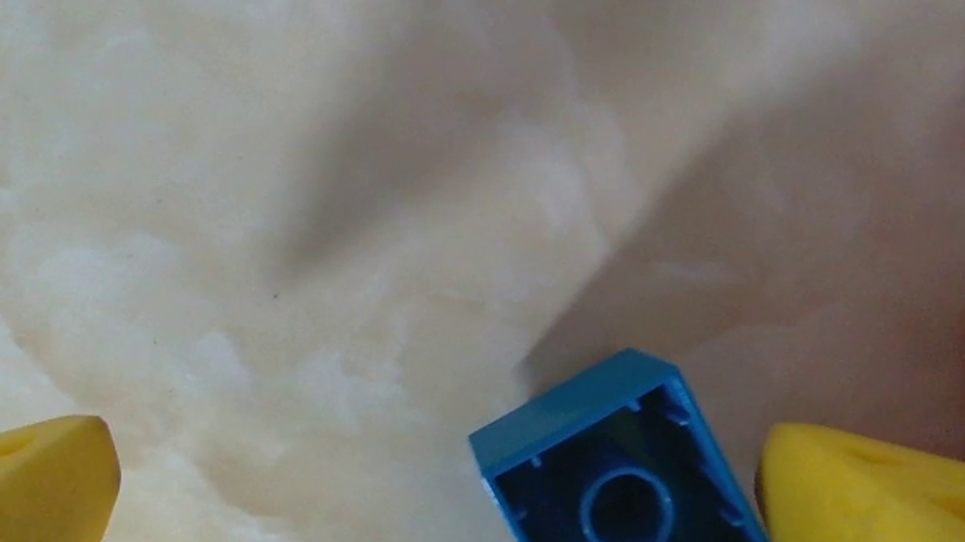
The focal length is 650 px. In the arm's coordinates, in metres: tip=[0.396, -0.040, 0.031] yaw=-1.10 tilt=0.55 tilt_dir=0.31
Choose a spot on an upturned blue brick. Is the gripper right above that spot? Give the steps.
Upturned blue brick: pixel (638, 500)
Spot straight below the gripper: (426, 424)
Gap right in the image ≈ 0.030 m
Gap up in the image ≈ -0.007 m
Image right, in the arm's axes = (cos(yaw), sin(yaw)) = (cos(-1.10), sin(-1.10)) = (0.454, -0.891)
Image up, in the arm's axes = (-sin(yaw), cos(yaw)) = (0.891, 0.454)
Move = gap right × image right + gap up × image up = 0.030 × (0.454, -0.891) + (-0.007) × (0.891, 0.454) = (0.007, -0.030) m
New position = tip + move = (0.396, -0.040) + (0.007, -0.030) = (0.403, -0.070) m
Length of the move = √(0.007² + (-0.030)²) = 0.031 m
Lined up (within 0.02 m)? 0.031 ≥ 0.02, so no
